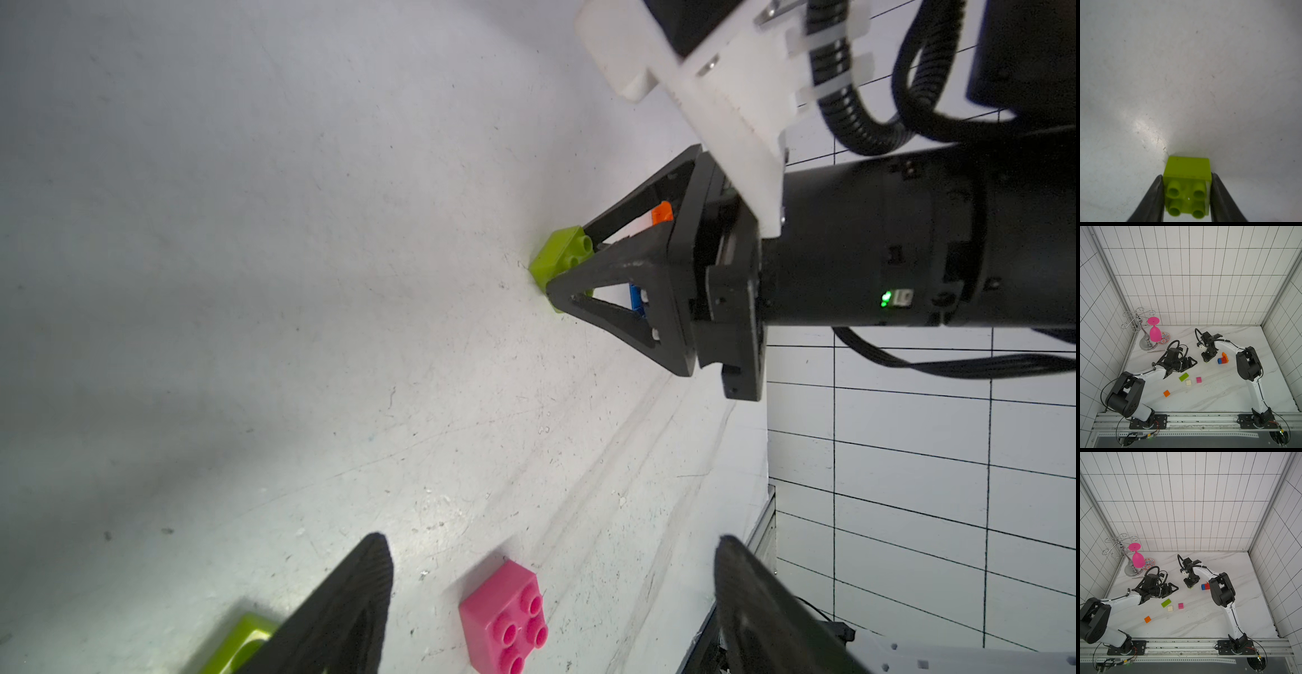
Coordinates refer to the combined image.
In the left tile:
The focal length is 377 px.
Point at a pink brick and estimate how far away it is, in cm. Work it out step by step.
Pixel: (503, 615)
Opposite edges: (462, 628), (543, 609)
Apparent span = sqrt((543 - 462)**2 + (628 - 609)**2) = 83 px
True span ~ 3.6 cm
Depth = focal length * true span / apparent span = 377 * 3.6 / 83 = 16.4 cm
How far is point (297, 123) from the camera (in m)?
0.119
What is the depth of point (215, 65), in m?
0.104
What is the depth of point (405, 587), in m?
0.149
